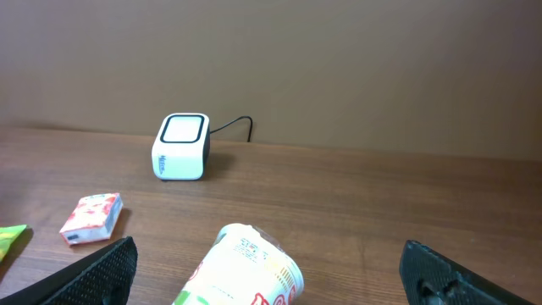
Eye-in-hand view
(1) If the only one of the white barcode scanner and the cup left unmoved is the one nearest the lens, is the cup left unmoved?
Solution: yes
(2) Does the cup fall short of being as close to the camera as the white barcode scanner?
Solution: no
(3) Sliding a ruler held flat across the picture from its bottom edge upward, which of the cup or the white barcode scanner does the ruler reach first?
Solution: the cup
